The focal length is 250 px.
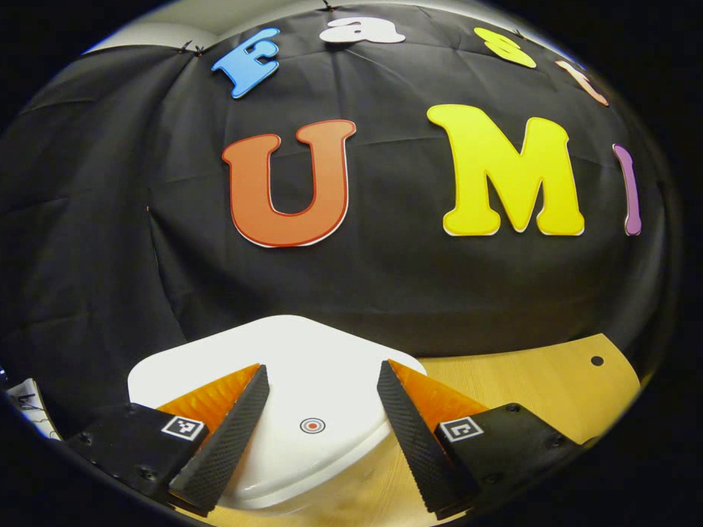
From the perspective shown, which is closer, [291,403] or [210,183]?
[291,403]

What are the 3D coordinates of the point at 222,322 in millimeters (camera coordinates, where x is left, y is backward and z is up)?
(325, -531, -170)

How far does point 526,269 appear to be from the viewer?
37.9 cm

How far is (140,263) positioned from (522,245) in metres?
0.856

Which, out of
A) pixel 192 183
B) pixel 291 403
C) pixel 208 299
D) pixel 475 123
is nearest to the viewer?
pixel 291 403

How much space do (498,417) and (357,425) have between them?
0.275 feet

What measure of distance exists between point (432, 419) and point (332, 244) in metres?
0.387

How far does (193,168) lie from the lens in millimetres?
447

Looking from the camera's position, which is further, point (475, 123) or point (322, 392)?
point (475, 123)

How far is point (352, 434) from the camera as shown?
10.6cm

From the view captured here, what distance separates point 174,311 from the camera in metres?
0.514

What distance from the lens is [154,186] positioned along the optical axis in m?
0.441

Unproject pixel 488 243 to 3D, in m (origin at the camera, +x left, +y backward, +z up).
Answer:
(-0.248, -0.387, 0.042)

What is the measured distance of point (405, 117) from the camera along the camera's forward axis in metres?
0.376

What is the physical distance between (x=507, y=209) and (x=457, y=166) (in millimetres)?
126

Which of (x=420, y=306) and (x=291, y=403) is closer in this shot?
(x=291, y=403)

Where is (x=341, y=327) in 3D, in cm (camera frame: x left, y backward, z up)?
(1.9, -47.8, -14.8)

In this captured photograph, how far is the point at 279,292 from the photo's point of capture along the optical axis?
0.478m

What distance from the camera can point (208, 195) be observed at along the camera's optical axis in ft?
1.506

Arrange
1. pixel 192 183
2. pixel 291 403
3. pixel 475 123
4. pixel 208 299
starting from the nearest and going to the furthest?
1. pixel 291 403
2. pixel 475 123
3. pixel 192 183
4. pixel 208 299

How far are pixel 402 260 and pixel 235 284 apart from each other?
14.14 inches

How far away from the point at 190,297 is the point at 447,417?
0.639 metres

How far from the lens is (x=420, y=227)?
408 millimetres
